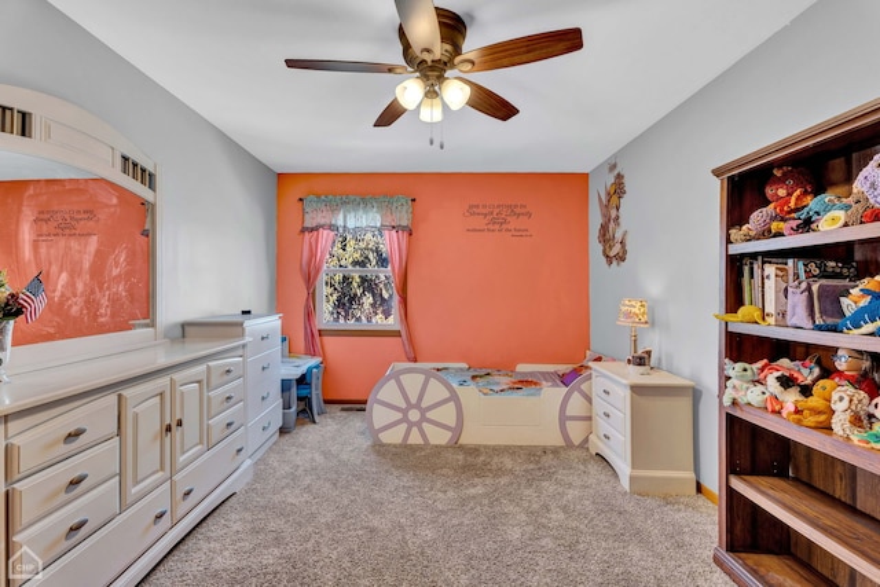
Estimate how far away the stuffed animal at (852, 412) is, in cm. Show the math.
Opposite edges: (850, 385), (850, 439)
Actual span ≈ 18.1 cm
Span in pixels = 439 - 385 = 54 px
Focal length ≈ 390 px
Distance from the camera = focal length * actual span / span in pixels = 390 * 18.1 / 54 = 130.7 cm
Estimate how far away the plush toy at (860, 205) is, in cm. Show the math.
Opposite edges: (861, 191), (846, 226)
Actual span ≈ 12.3 cm
Span in pixels = sqrt((861 - 846)^2 + (226 - 191)^2) = 38 px
Distance from the camera = focal length * actual span / span in pixels = 390 * 12.3 / 38 = 126.2 cm
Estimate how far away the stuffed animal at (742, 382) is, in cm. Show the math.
Opposite edges: (726, 358), (726, 406)
Actual span ≈ 20.8 cm
Span in pixels = 406 - 358 = 48 px
Distance from the camera = focal length * actual span / span in pixels = 390 * 20.8 / 48 = 169.0 cm
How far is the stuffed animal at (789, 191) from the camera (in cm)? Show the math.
Opposite edges: (786, 165), (786, 216)
Actual span ≈ 21.2 cm
Span in pixels = 216 - 165 = 51 px
Distance from the camera = focal length * actual span / span in pixels = 390 * 21.2 / 51 = 162.1 cm
